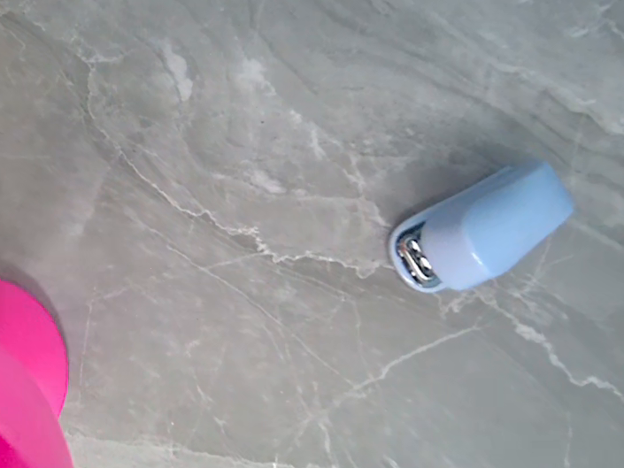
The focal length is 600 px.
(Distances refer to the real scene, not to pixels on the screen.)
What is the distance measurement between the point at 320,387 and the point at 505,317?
0.256ft

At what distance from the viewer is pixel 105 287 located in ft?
0.775

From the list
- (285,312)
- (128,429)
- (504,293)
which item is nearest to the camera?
(128,429)

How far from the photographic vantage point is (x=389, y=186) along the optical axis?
273 millimetres

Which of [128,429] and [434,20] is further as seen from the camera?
[434,20]

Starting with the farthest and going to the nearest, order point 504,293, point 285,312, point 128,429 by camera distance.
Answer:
1. point 504,293
2. point 285,312
3. point 128,429

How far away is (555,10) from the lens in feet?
0.981

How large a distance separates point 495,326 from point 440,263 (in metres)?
0.053

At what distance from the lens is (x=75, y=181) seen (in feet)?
0.772

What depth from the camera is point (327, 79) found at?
0.269 meters

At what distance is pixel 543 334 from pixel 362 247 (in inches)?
3.00

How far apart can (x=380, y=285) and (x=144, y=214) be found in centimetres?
9.9

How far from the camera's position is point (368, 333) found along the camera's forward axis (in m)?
0.267

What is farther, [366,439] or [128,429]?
[366,439]

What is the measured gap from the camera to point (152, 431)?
9.38 inches

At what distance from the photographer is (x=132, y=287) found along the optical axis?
239 millimetres

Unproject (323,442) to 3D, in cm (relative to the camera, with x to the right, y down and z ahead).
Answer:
(0.2, 7.8, 25.8)

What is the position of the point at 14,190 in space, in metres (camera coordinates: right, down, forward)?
(-0.122, -0.017, 0.227)

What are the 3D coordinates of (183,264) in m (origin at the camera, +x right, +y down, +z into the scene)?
(-0.053, 0.012, 0.246)

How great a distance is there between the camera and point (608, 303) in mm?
295

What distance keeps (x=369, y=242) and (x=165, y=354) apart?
0.094m

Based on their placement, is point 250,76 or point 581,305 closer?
point 250,76

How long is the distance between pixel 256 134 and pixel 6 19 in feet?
0.389
